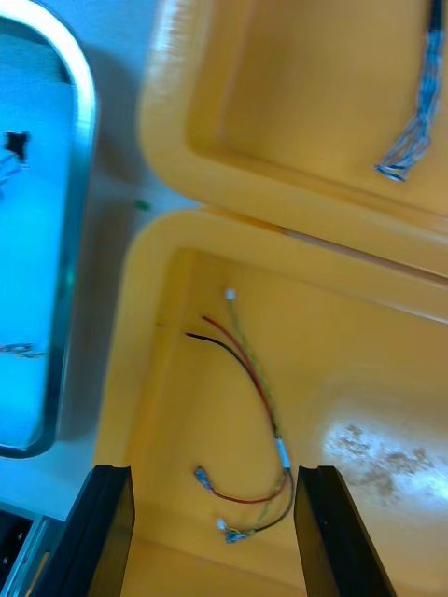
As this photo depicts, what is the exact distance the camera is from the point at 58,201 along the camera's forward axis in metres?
0.203

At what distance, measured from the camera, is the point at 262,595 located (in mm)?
294

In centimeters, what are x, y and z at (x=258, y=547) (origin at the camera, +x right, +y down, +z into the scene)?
(3.3, 19.7, 28.9)

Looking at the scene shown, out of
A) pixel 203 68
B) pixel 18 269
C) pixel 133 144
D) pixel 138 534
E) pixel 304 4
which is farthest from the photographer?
pixel 138 534

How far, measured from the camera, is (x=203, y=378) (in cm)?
23.7

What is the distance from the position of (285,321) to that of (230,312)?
33 mm

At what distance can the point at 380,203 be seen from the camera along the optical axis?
18.3 cm

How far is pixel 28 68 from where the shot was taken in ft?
0.591

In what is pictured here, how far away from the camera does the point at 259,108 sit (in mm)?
178

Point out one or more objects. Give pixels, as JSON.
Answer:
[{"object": "loose cable", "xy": [258, 381]}]

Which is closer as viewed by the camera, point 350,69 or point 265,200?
point 265,200

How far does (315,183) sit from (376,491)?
217mm

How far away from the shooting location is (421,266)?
0.133m

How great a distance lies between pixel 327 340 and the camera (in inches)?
8.59

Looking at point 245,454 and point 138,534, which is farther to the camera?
point 138,534

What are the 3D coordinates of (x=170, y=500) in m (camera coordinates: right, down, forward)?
(-0.035, 0.156, 0.281)

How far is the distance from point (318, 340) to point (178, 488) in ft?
0.519
